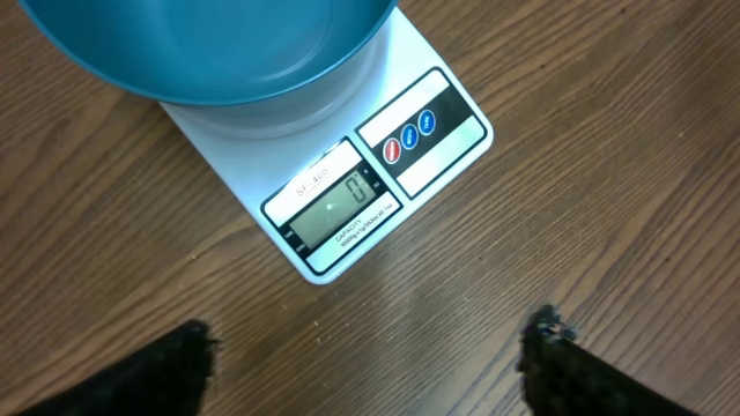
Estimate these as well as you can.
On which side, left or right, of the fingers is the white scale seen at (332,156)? left
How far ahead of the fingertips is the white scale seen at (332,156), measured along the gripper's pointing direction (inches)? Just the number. 5.7
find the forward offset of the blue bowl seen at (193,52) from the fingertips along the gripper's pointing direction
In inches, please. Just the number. 6.1
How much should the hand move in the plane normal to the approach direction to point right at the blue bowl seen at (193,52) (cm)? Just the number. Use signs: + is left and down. 9.9, -5.9
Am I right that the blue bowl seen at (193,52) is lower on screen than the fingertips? no
